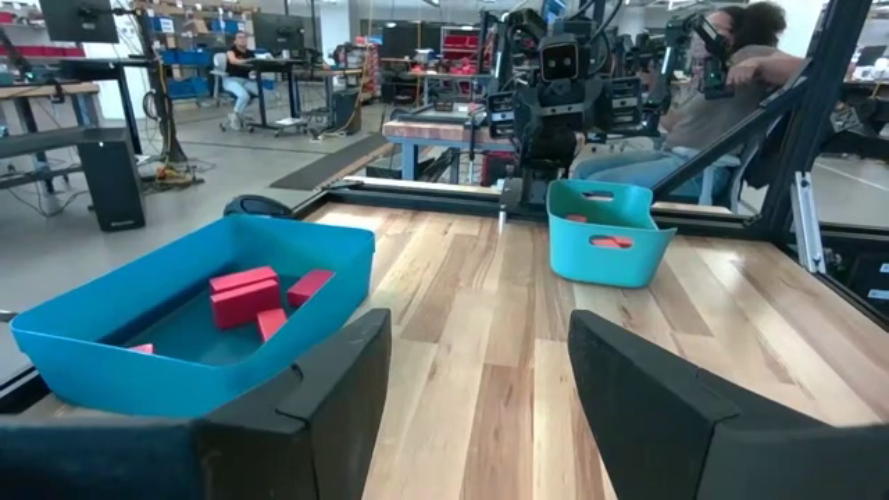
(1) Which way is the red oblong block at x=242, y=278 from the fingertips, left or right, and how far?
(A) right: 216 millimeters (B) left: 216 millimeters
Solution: (B)
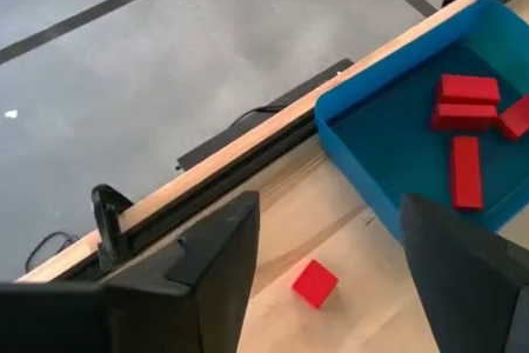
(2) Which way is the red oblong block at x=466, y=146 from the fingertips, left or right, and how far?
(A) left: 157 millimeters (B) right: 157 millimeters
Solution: (B)
